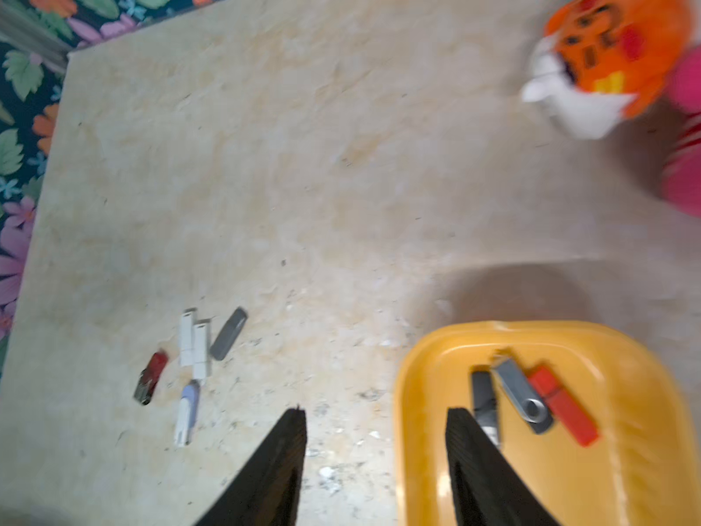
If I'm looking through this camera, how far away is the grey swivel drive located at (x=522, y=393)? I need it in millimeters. 221 millimeters
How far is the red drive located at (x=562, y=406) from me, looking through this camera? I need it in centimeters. 21.4 centimeters
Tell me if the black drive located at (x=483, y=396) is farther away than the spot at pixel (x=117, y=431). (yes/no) no
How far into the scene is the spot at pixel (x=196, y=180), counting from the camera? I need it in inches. 15.5 inches
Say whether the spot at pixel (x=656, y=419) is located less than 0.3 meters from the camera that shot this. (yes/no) yes
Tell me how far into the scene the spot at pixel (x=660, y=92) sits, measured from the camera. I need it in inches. 7.4 inches
